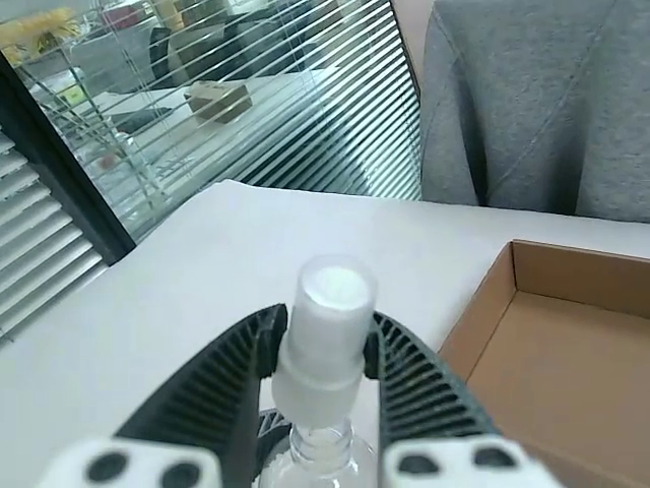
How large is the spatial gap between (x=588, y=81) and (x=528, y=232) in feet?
0.469

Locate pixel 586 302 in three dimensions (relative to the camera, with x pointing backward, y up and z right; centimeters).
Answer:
(-37.1, -4.7, 20.3)

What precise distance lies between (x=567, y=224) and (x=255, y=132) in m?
0.645

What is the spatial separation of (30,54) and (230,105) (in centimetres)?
33.5

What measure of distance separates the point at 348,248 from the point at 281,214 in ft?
0.466

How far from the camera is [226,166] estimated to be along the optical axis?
0.868 metres

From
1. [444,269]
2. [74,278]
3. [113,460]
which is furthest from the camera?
[74,278]

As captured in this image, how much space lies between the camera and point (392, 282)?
1.490 ft

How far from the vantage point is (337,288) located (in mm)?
118

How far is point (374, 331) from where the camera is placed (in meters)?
0.122

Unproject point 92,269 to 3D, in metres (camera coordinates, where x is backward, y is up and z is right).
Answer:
(-0.642, -0.036, -0.337)

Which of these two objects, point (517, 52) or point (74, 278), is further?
point (74, 278)

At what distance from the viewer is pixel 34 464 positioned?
0.402 metres

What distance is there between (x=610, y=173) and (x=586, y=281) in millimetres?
118

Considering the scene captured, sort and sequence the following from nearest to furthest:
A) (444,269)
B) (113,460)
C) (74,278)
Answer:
(113,460)
(444,269)
(74,278)

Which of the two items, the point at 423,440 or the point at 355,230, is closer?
the point at 423,440

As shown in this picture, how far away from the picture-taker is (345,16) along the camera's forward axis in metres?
1.128

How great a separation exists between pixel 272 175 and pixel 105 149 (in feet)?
1.155

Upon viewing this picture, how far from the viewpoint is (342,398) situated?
12.9cm

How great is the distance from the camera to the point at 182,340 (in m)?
0.475

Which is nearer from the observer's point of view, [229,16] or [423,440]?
[423,440]

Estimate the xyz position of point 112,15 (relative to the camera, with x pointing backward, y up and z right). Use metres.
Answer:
(-0.676, 0.336, -0.327)

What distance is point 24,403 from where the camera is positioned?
47.0 cm
